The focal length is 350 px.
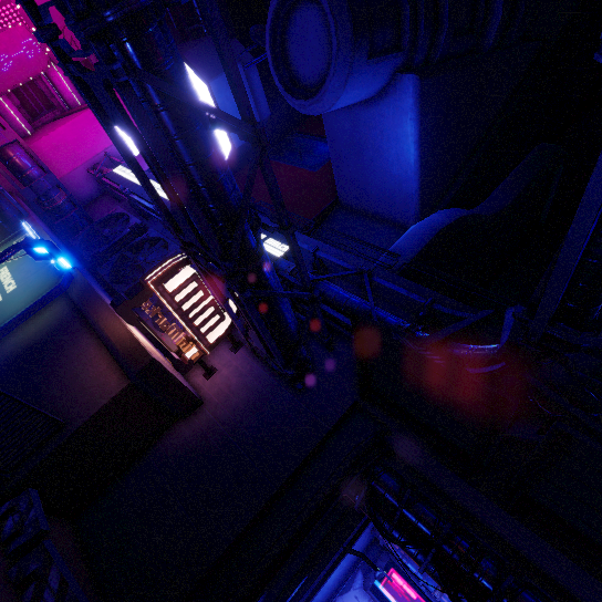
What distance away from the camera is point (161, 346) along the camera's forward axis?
11610 millimetres

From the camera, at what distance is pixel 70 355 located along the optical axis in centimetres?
1240

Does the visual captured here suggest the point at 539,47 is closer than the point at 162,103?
No

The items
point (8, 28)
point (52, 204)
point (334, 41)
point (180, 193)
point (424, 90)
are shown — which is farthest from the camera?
point (8, 28)

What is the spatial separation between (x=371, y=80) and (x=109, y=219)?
18218 mm

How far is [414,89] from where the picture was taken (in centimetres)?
1907

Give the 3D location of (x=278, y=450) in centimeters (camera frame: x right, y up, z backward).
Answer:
(-78, -493, -1139)

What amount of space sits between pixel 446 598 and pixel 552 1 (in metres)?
41.7

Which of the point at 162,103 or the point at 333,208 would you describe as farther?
the point at 333,208

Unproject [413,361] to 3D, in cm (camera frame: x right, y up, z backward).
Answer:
(264, -145, -850)

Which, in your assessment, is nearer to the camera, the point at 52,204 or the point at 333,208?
the point at 52,204

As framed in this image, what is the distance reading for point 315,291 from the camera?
10700 millimetres

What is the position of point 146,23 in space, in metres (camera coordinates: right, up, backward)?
(-2.25, 3.99, -5.19)

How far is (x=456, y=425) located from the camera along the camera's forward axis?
9.24 metres

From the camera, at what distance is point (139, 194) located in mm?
20906

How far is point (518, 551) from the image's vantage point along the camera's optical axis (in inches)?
414

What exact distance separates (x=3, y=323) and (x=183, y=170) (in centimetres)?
1142

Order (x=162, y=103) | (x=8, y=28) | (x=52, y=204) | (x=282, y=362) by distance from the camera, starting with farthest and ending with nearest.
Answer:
(x=8, y=28)
(x=52, y=204)
(x=282, y=362)
(x=162, y=103)

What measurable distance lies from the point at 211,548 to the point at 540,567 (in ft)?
30.8

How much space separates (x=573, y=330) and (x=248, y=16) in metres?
73.2

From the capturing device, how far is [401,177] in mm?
23526

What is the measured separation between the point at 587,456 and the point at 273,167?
34613 mm

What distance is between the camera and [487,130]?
26602 mm
